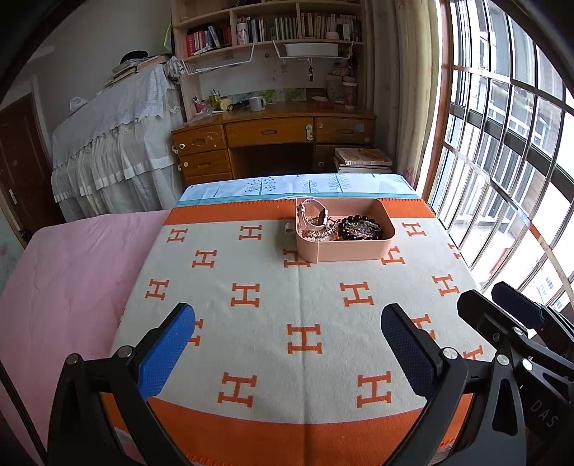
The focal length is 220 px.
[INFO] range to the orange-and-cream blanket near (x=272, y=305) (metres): 0.32
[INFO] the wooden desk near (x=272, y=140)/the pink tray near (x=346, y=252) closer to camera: pink tray
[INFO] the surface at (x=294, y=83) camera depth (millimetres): 1304
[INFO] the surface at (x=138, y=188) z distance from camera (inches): 47
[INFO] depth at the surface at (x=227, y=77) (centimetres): 126
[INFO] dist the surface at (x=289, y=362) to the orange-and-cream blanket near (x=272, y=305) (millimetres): 94
